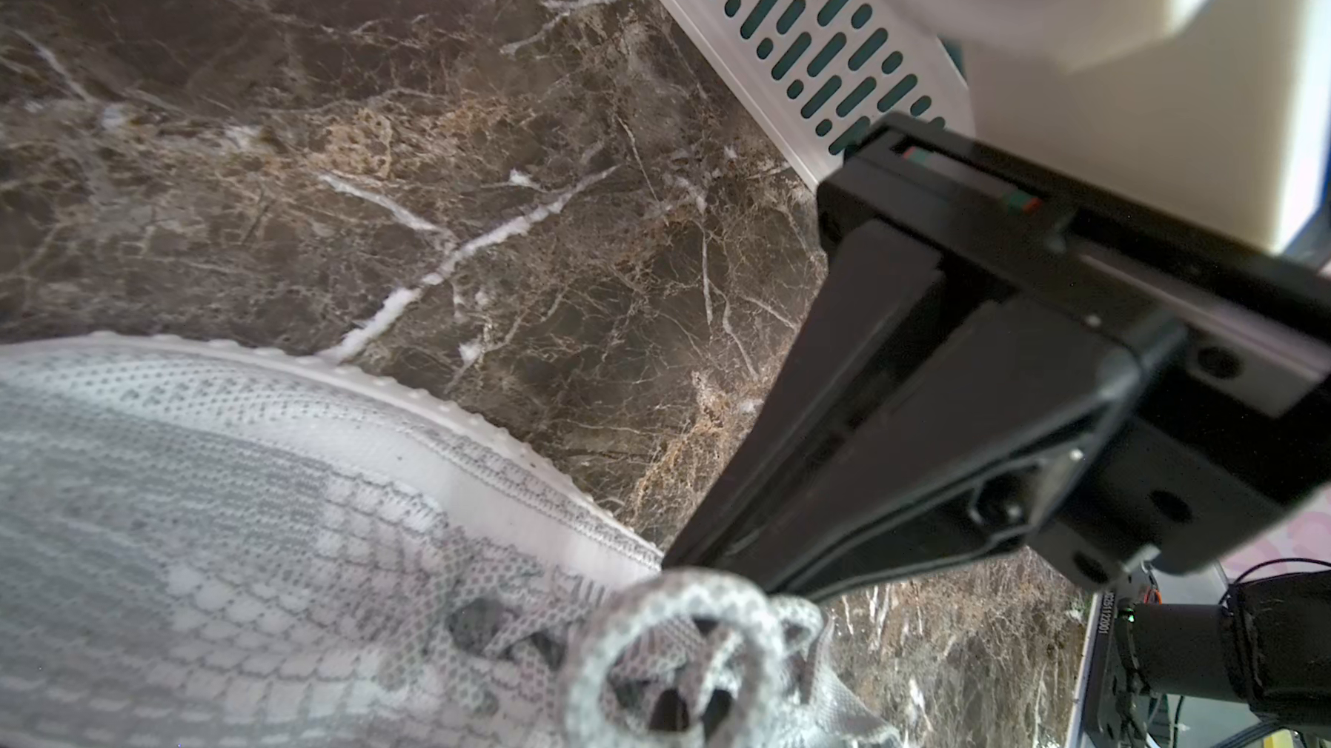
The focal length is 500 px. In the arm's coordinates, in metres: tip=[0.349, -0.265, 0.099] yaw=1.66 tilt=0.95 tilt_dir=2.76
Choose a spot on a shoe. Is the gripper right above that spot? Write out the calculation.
Shoe: pixel (308, 580)
Spot straight below the gripper: (555, 678)
Error right in the picture ≈ -0.068 m
Error up in the picture ≈ 0.024 m
Picture right, in the arm's axes = (cos(yaw), sin(yaw)) = (cos(1.66), sin(1.66)) = (-0.089, 0.996)
Picture up, in the arm's axes = (-sin(yaw), cos(yaw)) = (-0.996, -0.089)
Move = error right × picture right + error up × picture up = -0.068 × (-0.089, 0.996) + 0.024 × (-0.996, -0.089) = (-0.018, -0.070) m
New position = tip + move = (0.349, -0.265) + (-0.018, -0.070) = (0.331, -0.335) m
Length of the move = √((-0.018)² + (-0.070)²) = 0.072 m
Lined up (within 0.02 m)? 0.072 ≥ 0.02, so no
